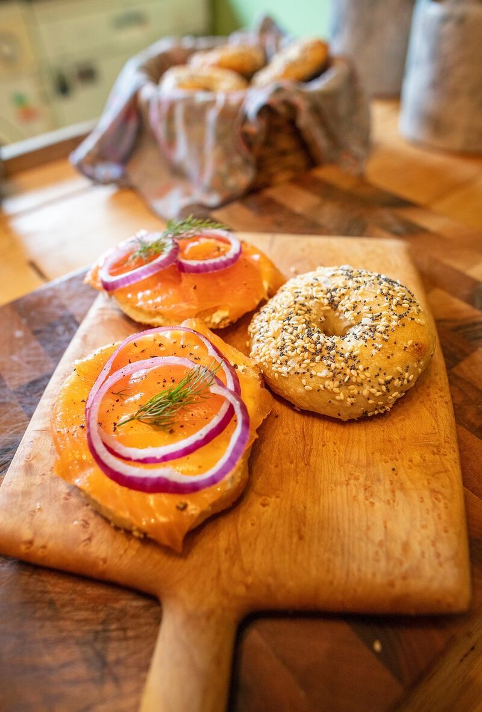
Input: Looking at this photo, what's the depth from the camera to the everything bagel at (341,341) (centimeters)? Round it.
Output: 41
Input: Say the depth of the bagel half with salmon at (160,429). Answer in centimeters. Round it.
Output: 37
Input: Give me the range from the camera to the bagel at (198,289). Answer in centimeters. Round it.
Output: 45
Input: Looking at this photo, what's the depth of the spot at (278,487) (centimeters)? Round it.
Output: 37
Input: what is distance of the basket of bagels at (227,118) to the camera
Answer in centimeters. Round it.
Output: 61
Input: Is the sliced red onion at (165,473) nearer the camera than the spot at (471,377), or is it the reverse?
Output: sliced red onion at (165,473)
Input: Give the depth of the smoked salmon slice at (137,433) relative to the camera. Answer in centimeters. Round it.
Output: 37
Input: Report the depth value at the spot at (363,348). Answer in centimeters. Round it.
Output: 40
